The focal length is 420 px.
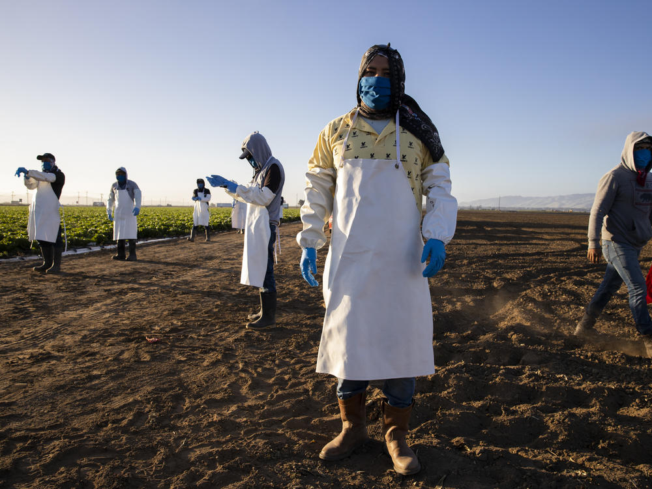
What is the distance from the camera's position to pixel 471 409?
2785 millimetres

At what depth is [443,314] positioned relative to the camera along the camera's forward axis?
5.16 metres

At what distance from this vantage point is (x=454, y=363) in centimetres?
359

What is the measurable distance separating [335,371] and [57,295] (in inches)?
214

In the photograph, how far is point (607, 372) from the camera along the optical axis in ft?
11.1

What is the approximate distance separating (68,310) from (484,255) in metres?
9.04

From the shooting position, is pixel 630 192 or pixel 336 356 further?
pixel 630 192

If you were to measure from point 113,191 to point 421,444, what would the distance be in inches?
358

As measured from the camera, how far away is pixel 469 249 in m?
11.9

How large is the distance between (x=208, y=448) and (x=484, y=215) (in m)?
52.3

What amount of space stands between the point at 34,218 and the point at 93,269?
1368 millimetres

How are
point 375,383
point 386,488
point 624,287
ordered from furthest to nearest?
1. point 624,287
2. point 375,383
3. point 386,488

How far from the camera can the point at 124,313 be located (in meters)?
5.17

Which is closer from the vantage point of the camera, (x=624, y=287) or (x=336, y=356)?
(x=336, y=356)

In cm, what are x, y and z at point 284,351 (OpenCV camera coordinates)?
(-40, 102, 401)

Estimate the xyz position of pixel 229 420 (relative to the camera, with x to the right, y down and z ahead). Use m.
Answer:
(-0.62, 1.12, 2.67)

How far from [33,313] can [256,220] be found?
2992 mm

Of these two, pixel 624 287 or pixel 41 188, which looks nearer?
pixel 624 287

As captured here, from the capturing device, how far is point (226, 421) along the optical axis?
8.71ft

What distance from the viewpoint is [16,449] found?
2.28 m

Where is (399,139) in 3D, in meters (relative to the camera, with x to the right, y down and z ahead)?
(0.39, -0.56, 2.23)

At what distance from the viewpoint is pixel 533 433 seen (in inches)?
98.7

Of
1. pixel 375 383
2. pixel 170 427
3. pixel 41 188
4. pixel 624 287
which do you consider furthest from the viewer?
pixel 41 188
